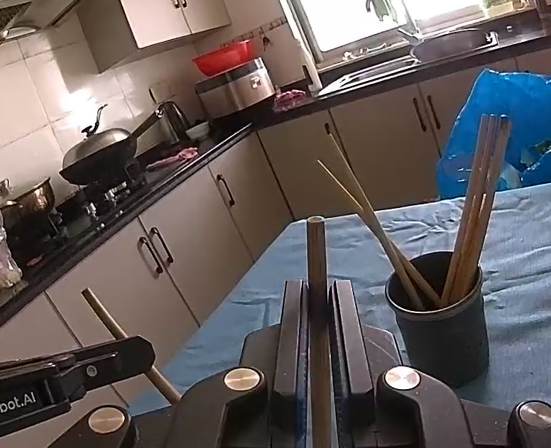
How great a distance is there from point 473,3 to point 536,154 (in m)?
1.328

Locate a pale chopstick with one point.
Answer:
(318,255)

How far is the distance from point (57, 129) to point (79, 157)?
14.37 inches

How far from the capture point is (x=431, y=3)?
5.933 ft

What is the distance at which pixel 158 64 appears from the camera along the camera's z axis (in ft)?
6.954

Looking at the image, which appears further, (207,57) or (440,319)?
(207,57)

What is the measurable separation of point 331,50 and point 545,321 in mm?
2075

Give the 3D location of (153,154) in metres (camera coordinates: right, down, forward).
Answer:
(-0.561, -0.307, 1.919)

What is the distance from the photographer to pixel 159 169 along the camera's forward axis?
1.591m

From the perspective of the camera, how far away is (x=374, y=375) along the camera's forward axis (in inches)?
3.39

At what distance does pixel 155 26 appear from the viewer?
173.3cm

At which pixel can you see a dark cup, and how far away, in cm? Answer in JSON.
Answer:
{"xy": [443, 333], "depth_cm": 31.5}

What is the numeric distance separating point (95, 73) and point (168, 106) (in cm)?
39.6

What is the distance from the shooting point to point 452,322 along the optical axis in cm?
30.9

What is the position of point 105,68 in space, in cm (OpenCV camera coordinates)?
(-78.6, -68.4, 178.8)

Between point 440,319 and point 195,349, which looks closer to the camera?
point 440,319

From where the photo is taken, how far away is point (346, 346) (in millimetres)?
95

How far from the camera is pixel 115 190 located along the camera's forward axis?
4.841ft

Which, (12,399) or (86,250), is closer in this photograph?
(12,399)
